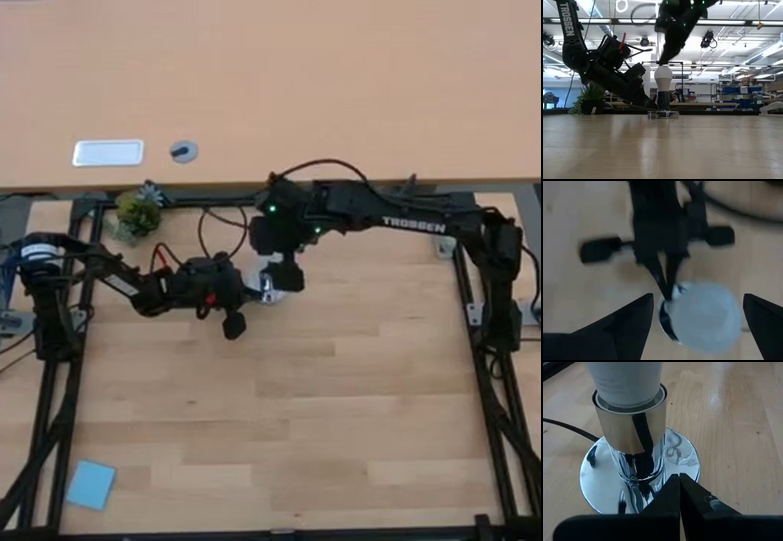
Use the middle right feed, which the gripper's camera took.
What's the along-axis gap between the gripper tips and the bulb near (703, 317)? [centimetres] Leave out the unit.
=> 2.7
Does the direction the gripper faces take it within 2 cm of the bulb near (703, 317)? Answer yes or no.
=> No
